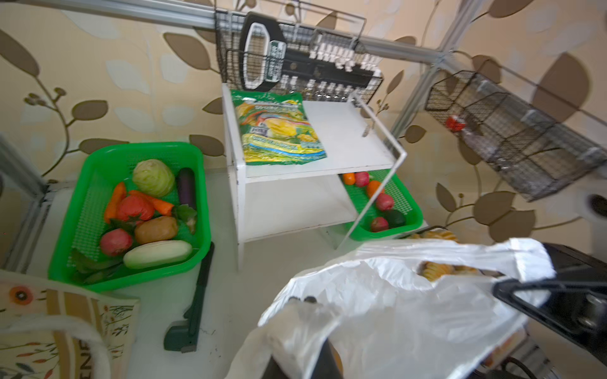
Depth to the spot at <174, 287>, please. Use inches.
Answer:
19.1
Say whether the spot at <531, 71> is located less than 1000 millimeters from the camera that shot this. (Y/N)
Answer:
Y
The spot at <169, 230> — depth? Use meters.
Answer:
0.510
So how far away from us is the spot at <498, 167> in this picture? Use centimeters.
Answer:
51.8
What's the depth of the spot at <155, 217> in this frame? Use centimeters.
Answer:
55.4
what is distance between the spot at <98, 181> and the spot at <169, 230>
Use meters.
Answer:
0.221
